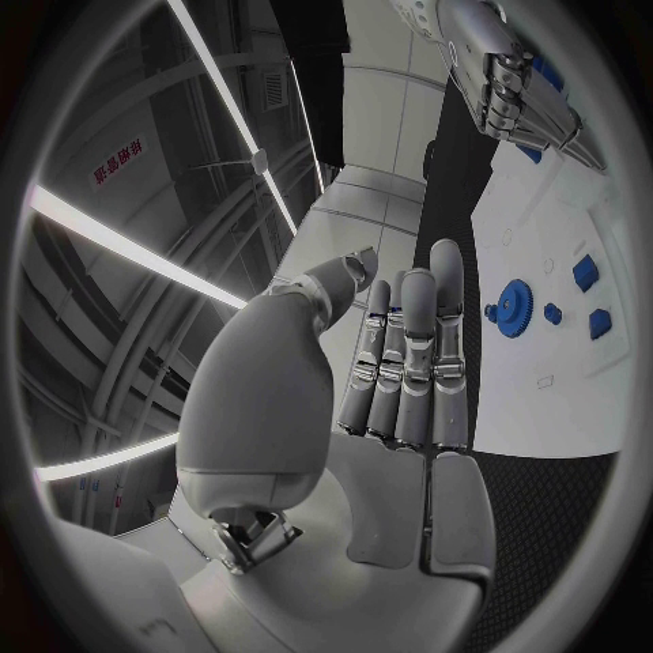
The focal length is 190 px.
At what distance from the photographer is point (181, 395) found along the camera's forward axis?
2022 mm

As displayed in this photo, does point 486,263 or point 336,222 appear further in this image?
point 336,222

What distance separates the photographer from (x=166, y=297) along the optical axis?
1.54 meters

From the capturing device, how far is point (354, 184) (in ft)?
6.92

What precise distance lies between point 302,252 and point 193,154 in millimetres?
2183

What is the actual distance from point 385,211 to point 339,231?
1.931 ft

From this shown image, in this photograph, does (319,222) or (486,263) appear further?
(319,222)

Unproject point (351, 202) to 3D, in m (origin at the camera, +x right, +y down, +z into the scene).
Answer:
(0.254, -1.175, 1.975)

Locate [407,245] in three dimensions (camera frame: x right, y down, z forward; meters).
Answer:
(0.762, -0.642, 1.659)

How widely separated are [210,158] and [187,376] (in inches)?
101.92

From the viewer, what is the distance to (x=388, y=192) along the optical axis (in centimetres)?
199.3

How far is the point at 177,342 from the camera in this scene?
5.281ft

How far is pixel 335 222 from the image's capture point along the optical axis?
1870 mm

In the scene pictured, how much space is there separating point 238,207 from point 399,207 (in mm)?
2047

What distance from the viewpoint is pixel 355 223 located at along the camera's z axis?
6.010ft

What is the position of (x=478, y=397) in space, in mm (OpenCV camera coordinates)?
(223, 86, 217)

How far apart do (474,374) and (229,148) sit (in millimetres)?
3426

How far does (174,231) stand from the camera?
5.639ft

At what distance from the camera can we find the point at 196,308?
5.800 ft

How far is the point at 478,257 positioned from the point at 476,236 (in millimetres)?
47
